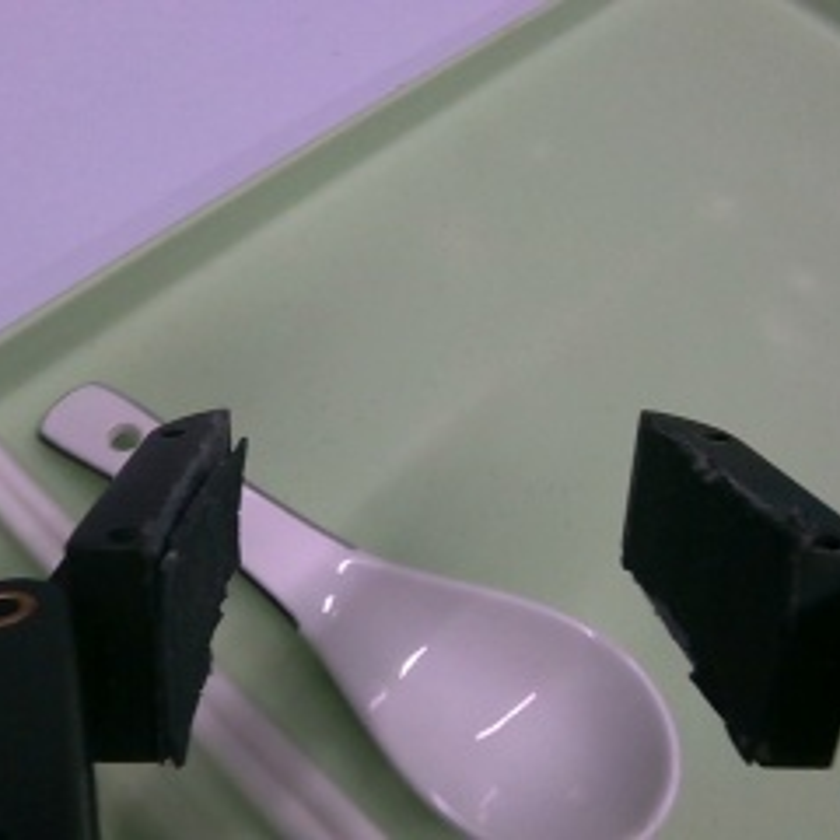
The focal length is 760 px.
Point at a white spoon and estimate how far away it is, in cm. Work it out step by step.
Position in the image: (512, 715)
Opposite edges: (405, 776), (481, 588)
Apparent size = sqrt((481 - 405)^2 + (776 - 588)^2) = 203 px
Real size: about 3.8 cm
Distance from the camera = focal length * real size / apparent size = 760 * 3.8 / 203 = 14.2 cm
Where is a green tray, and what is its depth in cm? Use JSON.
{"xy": [705, 211], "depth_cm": 23.6}
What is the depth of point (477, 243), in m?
0.212
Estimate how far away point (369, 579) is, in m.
0.153
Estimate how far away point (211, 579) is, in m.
0.087
